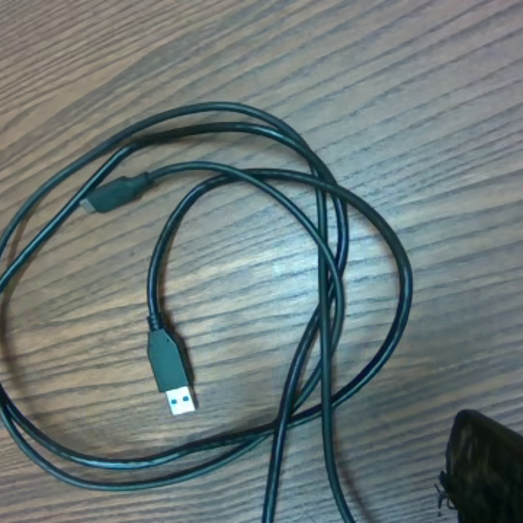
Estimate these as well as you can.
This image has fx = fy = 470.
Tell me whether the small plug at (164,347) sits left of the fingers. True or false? True.
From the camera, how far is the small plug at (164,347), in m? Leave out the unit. 0.218
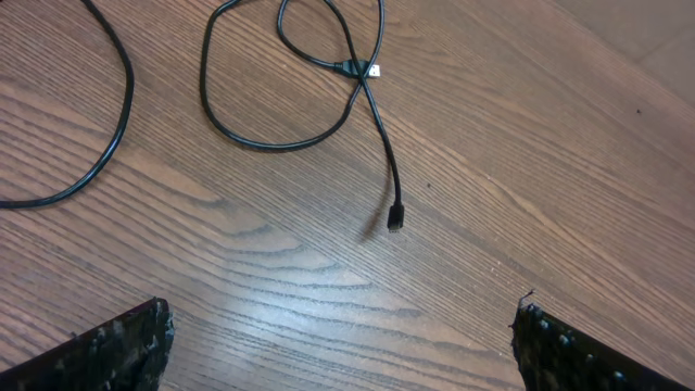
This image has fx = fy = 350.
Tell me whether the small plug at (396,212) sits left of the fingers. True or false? False.
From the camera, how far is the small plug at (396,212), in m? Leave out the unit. 0.279
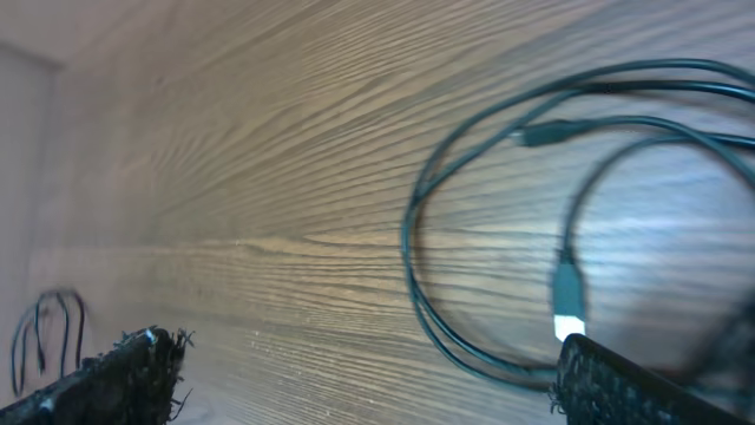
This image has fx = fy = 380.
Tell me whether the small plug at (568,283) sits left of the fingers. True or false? False.
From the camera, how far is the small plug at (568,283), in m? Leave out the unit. 0.194
